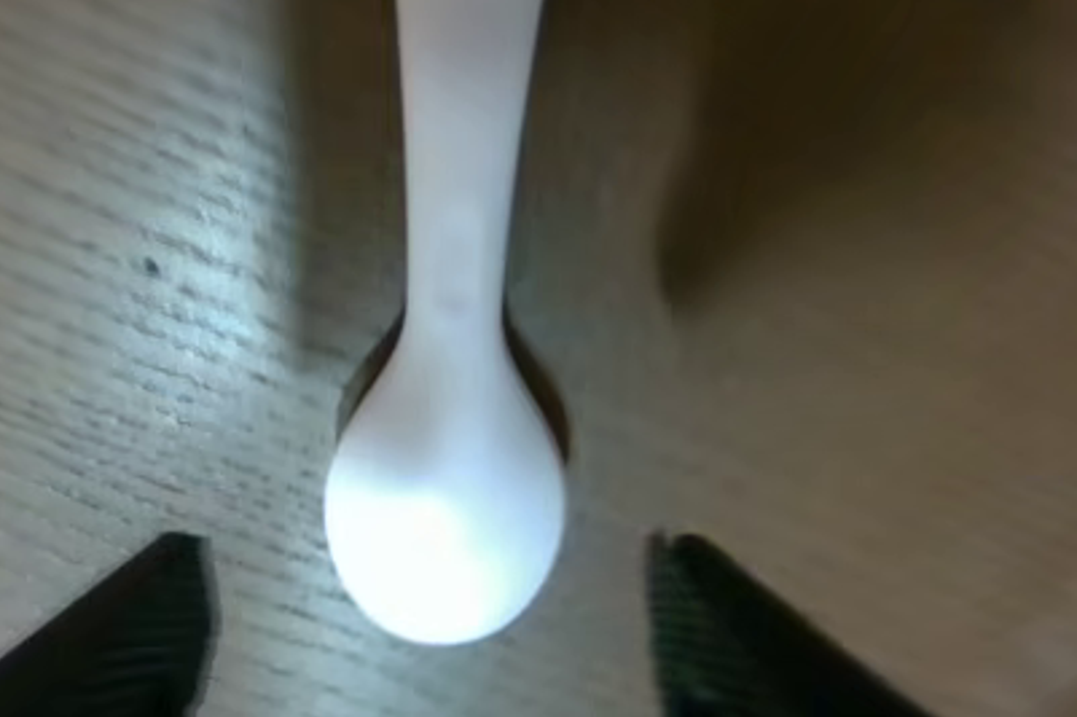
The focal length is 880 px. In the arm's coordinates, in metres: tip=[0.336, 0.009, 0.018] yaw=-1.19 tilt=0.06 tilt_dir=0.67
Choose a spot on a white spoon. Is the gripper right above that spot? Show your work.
White spoon: at (447, 473)
Where the gripper would land: (415, 503)
Offset right in the picture ~ 0.005 m
Offset up in the picture ~ 0.004 m
Picture right, in the arm's axes = (cos(yaw), sin(yaw)) = (cos(-1.19), sin(-1.19)) = (0.372, -0.928)
Picture up, in the arm's axes = (-sin(yaw), cos(yaw)) = (0.928, 0.372)
Move = offset right * picture right + offset up * picture up = 0.005 * (0.372, -0.928) + 0.004 * (0.928, 0.372) = (0.006, -0.003) m
New position = tip + move = (0.336, 0.009) + (0.006, -0.003) = (0.342, 0.006) m
Distance to move = sqrt(0.006**2 + (-0.003)**2) = 0.007 m
Lined up (within 0.02 m)? 0.007 < 0.02, so yes
